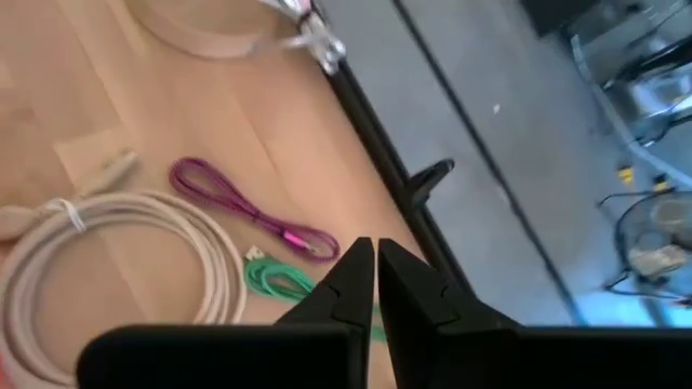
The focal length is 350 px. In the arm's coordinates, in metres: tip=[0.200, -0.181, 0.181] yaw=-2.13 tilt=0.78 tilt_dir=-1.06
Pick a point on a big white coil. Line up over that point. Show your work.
Big white coil: pixel (119, 259)
Where the gripper would land: (250, 283)
Gap right in the image ≈ -0.093 m
Gap up in the image ≈ 0.014 m
Image right, in the arm's axes = (cos(yaw), sin(yaw)) = (cos(-2.13), sin(-2.13)) = (-0.531, -0.848)
Image up, in the arm's axes = (-sin(yaw), cos(yaw)) = (0.848, -0.531)
Move = gap right × image right + gap up × image up = -0.093 × (-0.531, -0.848) + 0.014 × (0.848, -0.531) = (0.061, 0.071) m
Goal = tip + move = (0.200, -0.181) + (0.061, 0.071) = (0.261, -0.110) m
Distance to move = √(0.061² + 0.071²) = 0.094 m
Already lined up (within 0.02 m)? 0.094 ≥ 0.02, so no
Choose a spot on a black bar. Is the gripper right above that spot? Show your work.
Black bar: pixel (360, 113)
Where the gripper would land: (250, 283)
Gap right in the image ≈ 0.096 m
Gap up in the image ≈ 0.171 m
Image right, in the arm's axes = (cos(yaw), sin(yaw)) = (cos(-2.13), sin(-2.13)) = (-0.531, -0.848)
Image up, in the arm's axes = (-sin(yaw), cos(yaw)) = (0.848, -0.531)
Move = gap right × image right + gap up × image up = 0.096 × (-0.531, -0.848) + 0.171 × (0.848, -0.531) = (0.094, -0.172) m
Goal = tip + move = (0.200, -0.181) + (0.094, -0.172) = (0.294, -0.353) m
Distance to move = √(0.094² + (-0.172)²) = 0.196 m
Lined up (within 0.02 m)? 0.196 ≥ 0.02, so no
